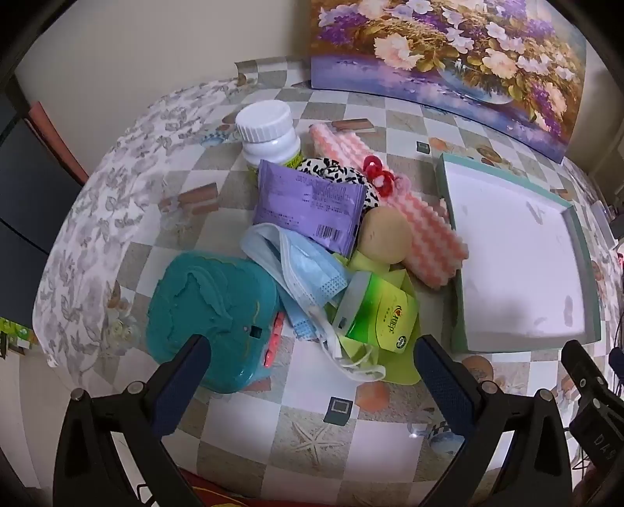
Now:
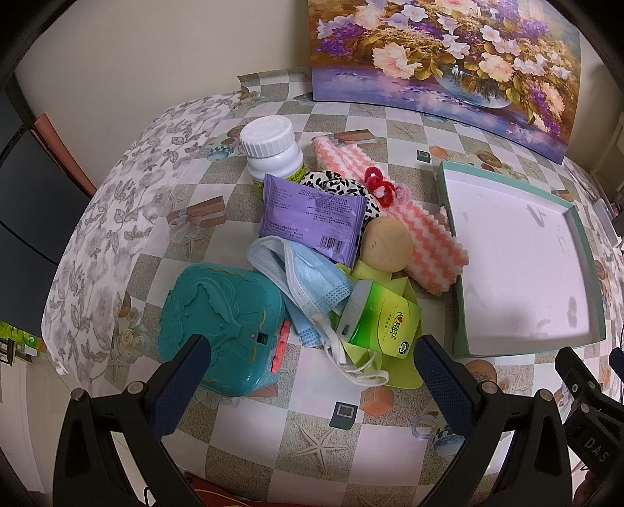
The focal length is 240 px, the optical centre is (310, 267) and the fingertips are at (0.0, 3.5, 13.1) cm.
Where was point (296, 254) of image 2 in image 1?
[291, 242]
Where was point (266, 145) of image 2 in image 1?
[263, 129]
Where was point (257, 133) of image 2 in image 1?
[253, 117]
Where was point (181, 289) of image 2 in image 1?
[171, 279]
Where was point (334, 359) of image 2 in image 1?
[330, 353]
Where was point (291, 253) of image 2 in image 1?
[286, 242]
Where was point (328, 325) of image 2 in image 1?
[324, 318]
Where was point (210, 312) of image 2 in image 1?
[200, 304]
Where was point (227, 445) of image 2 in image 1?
[219, 441]
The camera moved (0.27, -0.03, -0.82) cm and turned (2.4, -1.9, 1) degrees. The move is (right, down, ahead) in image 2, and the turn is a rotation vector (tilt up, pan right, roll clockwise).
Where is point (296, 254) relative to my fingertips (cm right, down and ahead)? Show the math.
Match in image 1: (291, 242)
Lens distortion: small
With the camera's turn undone = (291, 242) rotated by (-2.4, 1.9, -1) degrees = (299, 252)
Parallax in x = 299 − 296 = 3 px, too small to triangulate
Depth by eye ≈ 18.1 cm
Right of the camera = (x − centre x) × depth ÷ focal length = (296 − 310) × 18.1 ÷ 240 = -1.1 cm
Down from the camera = (y − centre y) × depth ÷ focal length = (254 − 267) × 18.1 ÷ 240 = -1.0 cm
From the fingertips = (right, down, depth) − fingertips = (-1.1, -1.0, 18.1) − (0.0, 3.5, 13.1) = (-1.1, -4.5, 5.0) cm
If I closed now, would that point be between the fingertips? no
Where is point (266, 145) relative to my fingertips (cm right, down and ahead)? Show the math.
Match in image 1: (263, 129)
Lens distortion: too large to triangulate
Depth by eye ≈ 18.5 cm
Right of the camera ≈ -3.8 cm
Down from the camera ≈ -10.6 cm
From the fingertips = (right, down, depth) − fingertips = (-3.8, -10.6, 18.5) − (0.0, 3.5, 13.1) = (-3.8, -14.1, 5.4) cm
If I closed now, would that point be between the fingertips? no
